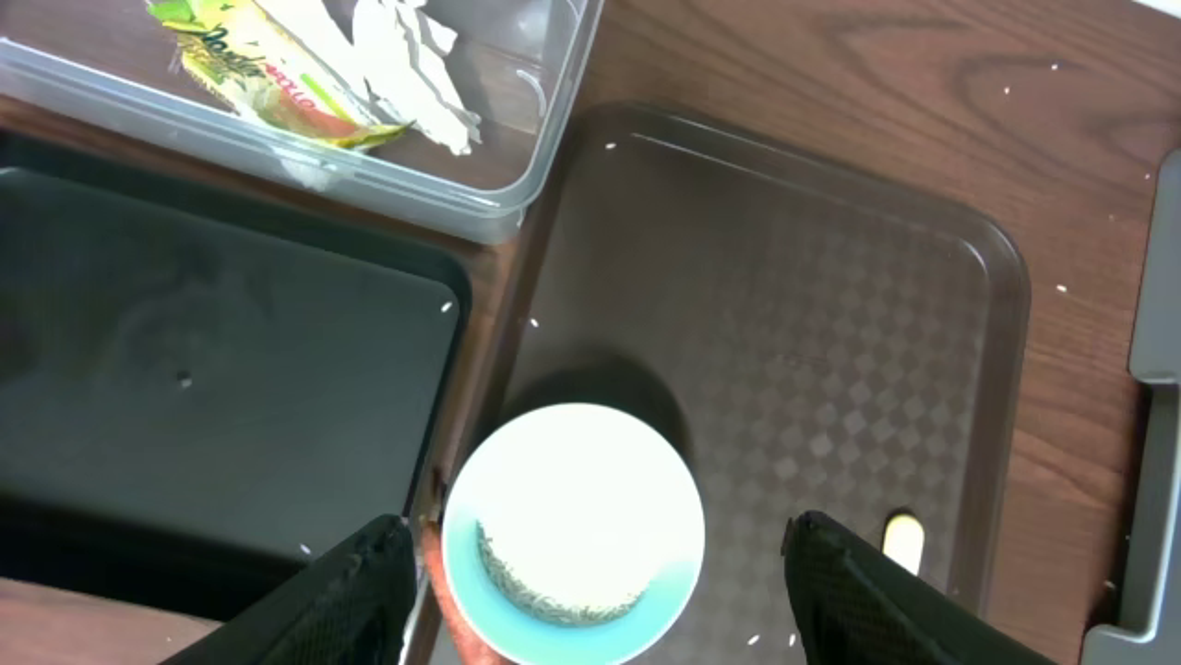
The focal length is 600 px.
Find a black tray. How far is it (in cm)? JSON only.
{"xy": [231, 329], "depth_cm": 31.0}
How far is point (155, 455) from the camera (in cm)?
29.8
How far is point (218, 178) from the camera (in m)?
0.32
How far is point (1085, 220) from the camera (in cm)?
38.9
